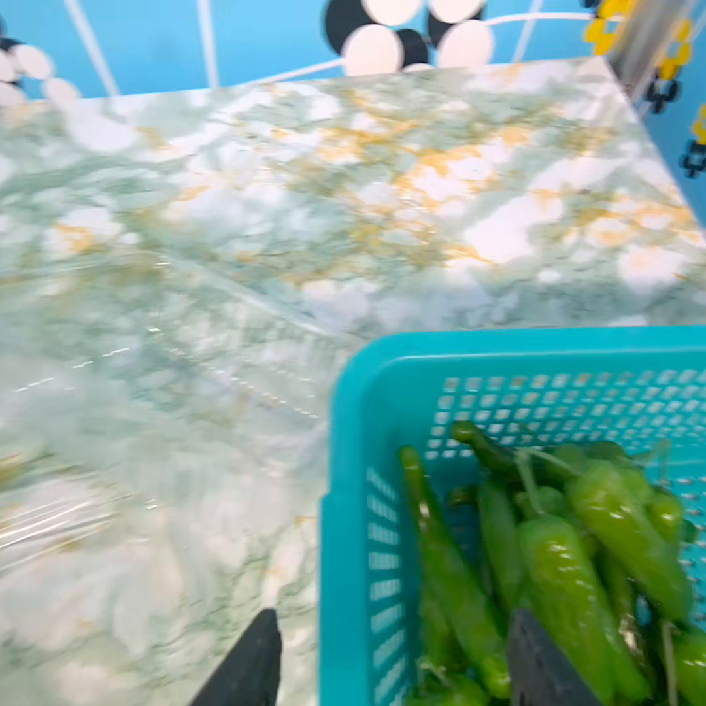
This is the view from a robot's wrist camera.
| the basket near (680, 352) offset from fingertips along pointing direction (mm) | 118 |
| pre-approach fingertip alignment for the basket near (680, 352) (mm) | right 131; up 13 |
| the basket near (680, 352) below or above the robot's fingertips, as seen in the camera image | above |
